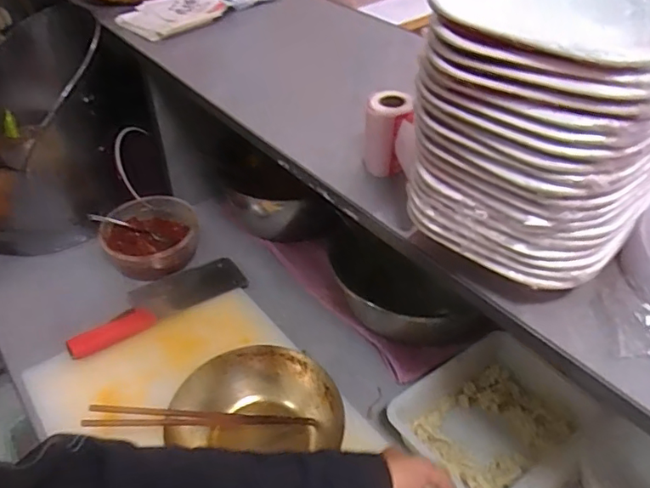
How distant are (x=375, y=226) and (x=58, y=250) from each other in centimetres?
61.3

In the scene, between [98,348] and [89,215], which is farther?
[89,215]

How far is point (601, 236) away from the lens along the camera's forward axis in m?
0.42

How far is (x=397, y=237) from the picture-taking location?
0.56 metres

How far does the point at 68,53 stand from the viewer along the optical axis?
94.8 cm

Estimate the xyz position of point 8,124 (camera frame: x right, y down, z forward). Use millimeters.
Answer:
(-596, -225, 1005)

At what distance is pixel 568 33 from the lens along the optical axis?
42.4cm

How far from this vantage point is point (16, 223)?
0.90 metres

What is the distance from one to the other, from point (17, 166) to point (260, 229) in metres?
0.43

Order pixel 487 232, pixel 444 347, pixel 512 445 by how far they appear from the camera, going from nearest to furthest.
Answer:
pixel 487 232 → pixel 512 445 → pixel 444 347

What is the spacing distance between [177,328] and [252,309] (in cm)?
12.2

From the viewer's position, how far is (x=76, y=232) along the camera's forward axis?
2.982ft

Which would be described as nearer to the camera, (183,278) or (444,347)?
(444,347)

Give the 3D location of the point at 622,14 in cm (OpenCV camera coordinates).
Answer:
(22.1, -17.1, 41.9)

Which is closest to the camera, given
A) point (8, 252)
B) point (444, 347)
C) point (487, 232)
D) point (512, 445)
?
point (487, 232)

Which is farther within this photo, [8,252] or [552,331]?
[8,252]

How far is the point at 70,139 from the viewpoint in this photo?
3.003 ft

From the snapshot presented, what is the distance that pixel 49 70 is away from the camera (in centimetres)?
98.7

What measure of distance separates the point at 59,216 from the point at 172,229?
0.627 feet

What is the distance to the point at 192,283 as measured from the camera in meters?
0.93

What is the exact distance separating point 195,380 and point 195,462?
0.30 metres

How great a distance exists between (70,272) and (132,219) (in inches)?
5.51

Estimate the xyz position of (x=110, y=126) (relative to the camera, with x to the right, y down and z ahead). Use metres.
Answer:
(-0.371, -0.203, 0.927)
